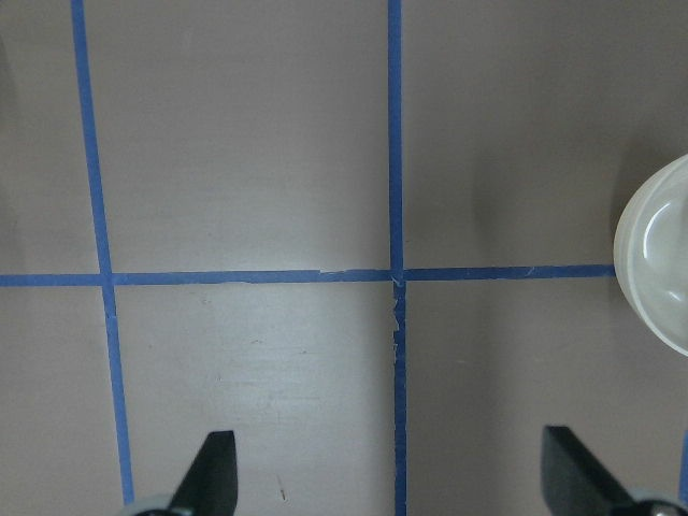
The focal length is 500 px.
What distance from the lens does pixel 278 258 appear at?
0.402m

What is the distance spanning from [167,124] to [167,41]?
6.1 centimetres

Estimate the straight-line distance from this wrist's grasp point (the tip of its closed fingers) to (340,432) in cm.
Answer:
27.9

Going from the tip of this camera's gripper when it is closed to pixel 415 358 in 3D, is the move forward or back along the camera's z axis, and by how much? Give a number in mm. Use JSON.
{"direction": "forward", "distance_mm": 251}

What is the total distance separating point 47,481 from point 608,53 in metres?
0.584

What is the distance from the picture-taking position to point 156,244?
0.404 meters

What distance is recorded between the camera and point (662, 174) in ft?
1.032

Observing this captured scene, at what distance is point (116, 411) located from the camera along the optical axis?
42.9 centimetres

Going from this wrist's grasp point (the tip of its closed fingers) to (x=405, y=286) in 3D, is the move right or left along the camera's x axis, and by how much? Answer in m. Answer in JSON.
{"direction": "right", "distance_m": 0.035}

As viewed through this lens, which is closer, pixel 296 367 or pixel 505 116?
pixel 505 116

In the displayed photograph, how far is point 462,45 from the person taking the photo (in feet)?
1.216

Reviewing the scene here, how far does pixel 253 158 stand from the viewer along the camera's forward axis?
0.390m

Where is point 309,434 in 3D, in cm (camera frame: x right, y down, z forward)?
(-3.2, 14.9, 42.5)

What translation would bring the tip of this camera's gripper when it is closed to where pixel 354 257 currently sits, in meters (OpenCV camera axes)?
(-0.007, -0.060, 0.239)

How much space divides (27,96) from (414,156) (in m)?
0.306

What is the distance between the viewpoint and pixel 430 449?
16.66 inches

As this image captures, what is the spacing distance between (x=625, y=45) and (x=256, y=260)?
32.3cm

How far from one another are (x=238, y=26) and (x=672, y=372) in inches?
17.27

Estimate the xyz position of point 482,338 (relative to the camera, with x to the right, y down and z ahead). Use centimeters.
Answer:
(11.0, 6.4, 40.6)

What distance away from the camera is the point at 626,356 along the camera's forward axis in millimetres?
404

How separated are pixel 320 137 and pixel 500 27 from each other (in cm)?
15.5

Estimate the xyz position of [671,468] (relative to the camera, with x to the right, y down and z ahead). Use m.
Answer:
(0.273, 0.175, 0.418)

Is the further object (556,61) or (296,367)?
(296,367)

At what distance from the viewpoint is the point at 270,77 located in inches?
14.94

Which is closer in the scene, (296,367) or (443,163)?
(443,163)
